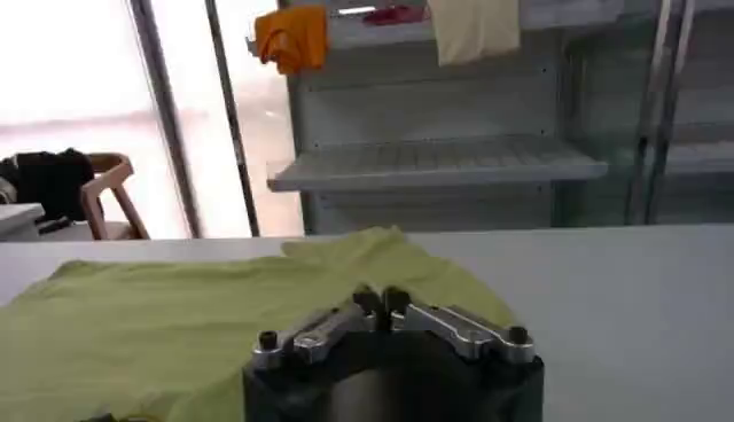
**Question:** Can you tell how far the surface at [382, 212] is from the camera, in m? Round it.
**Answer:** About 1.5 m.

**Question:** What's the camera's distance to the surface at [84, 96], in m? Round it.
**Answer:** About 1.7 m.

**Question:** How much extra depth does the surface at [250, 213] have over the surface at [705, 362], in m? Round it.
**Answer:** About 0.8 m.

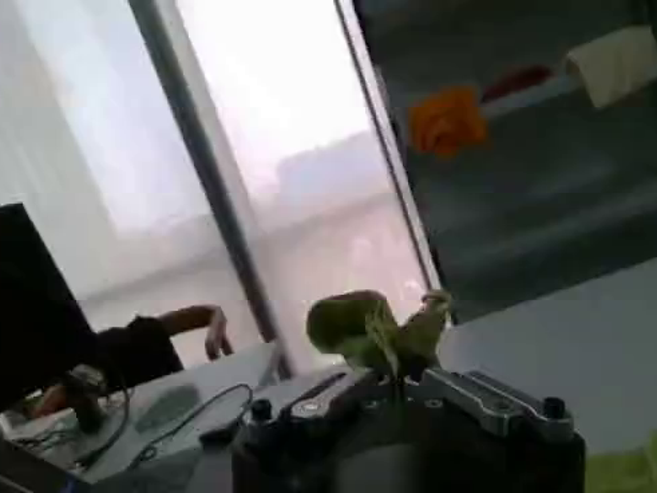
**Question:** Can you tell how far the surface at [110, 259] is from the camera, in m? Round it.
**Answer:** About 1.9 m.

**Question:** What's the camera's distance to the surface at [171, 73], in m? Round it.
**Answer:** About 1.7 m.

**Question:** How much extra depth does the surface at [220, 99] have over the surface at [576, 249], in m? Round it.
**Answer:** About 0.3 m.

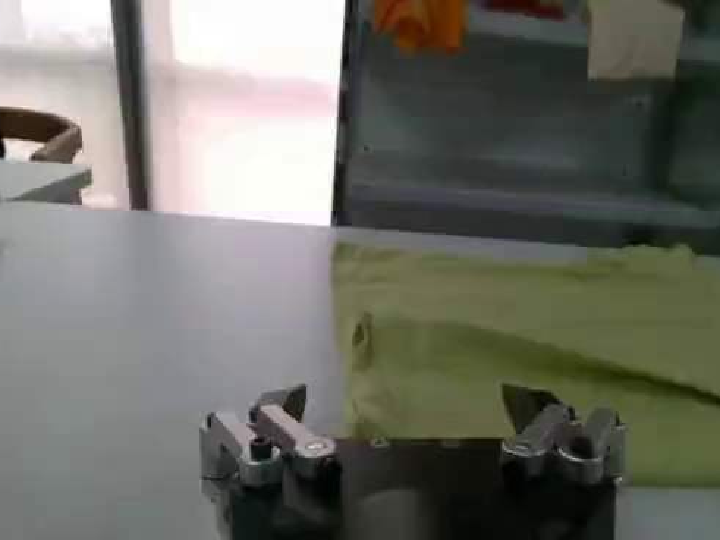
**Question:** Can you tell how far the surface at [371, 119] is from the camera, in m? Round it.
**Answer:** About 1.4 m.

**Question:** What's the camera's distance to the surface at [27, 479], in m? Round it.
**Answer:** About 0.2 m.

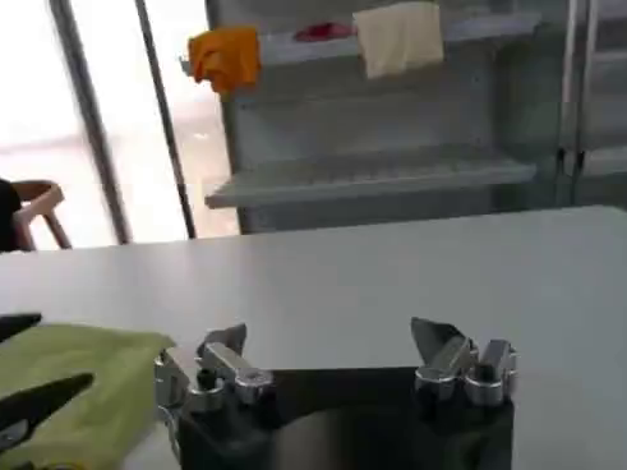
**Question:** Can you tell how far the surface at [184, 96] is from the camera, in m? Round it.
**Answer:** About 1.7 m.

**Question:** What's the camera's distance to the surface at [419, 116], in m? Round it.
**Answer:** About 1.4 m.

